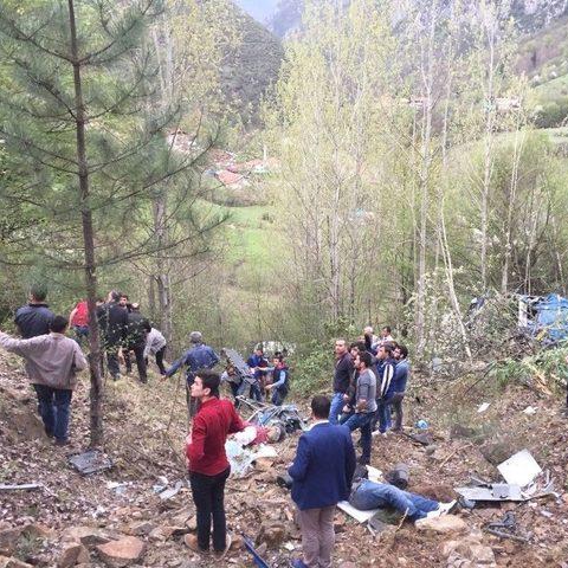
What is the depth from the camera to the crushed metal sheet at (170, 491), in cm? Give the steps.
Edges: (159, 498), (182, 482)
Actual size across the view ≈ 34.5 cm
Apparent size = √((182 - 159)² + (498 - 482)²) = 28 px
Focal length ≈ 590 px
Depth = focal length · actual size / apparent size = 590 · 34.5 / 28 = 727.0 cm
